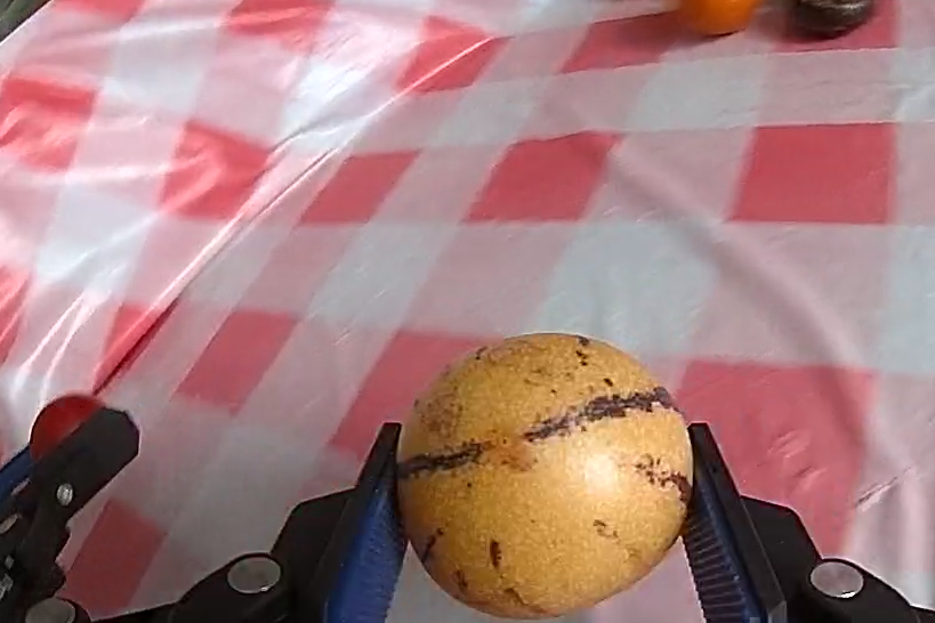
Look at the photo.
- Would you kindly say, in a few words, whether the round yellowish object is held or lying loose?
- Held between the jaws
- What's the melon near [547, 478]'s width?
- The width across the melon near [547, 478] works out to 4.5 cm.
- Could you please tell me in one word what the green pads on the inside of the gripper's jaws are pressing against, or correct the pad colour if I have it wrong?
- Blue
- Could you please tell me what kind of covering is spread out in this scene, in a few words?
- A checked plastic tablecloth
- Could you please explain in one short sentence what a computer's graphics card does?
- It produces the images that are shown on the screen.
